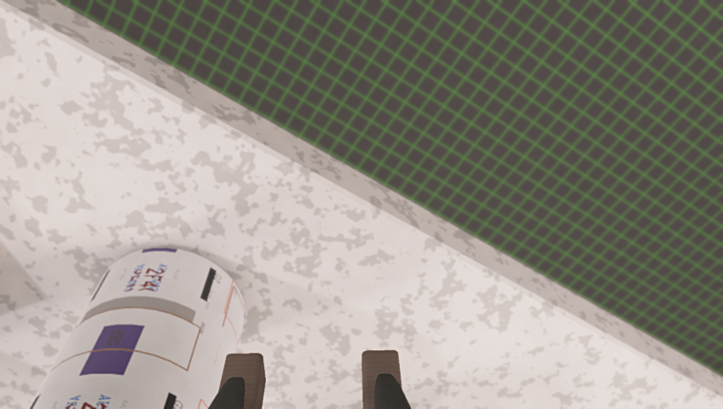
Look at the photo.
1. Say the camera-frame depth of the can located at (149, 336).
25.1 centimetres
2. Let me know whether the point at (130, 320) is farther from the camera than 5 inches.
yes
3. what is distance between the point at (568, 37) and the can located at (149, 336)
98.7 centimetres
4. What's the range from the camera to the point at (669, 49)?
108.0 centimetres
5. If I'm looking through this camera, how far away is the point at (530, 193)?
122.5 centimetres
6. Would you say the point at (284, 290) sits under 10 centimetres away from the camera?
no
